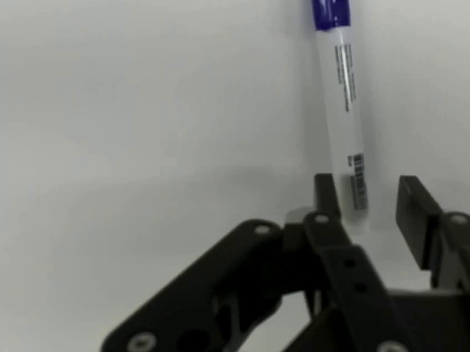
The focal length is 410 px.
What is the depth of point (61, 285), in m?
0.209
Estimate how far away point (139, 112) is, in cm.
18.9
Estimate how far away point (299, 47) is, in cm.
18.6
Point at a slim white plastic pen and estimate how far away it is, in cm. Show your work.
Position in the image: (341, 92)
Endpoints: (323, 89), (355, 86)
Apparent span = sqrt((355 - 323)^2 + (89 - 86)^2) = 32 px
True span: about 1.4 cm
Depth = focal length * true span / apparent span = 410 * 1.4 / 32 = 17.9 cm
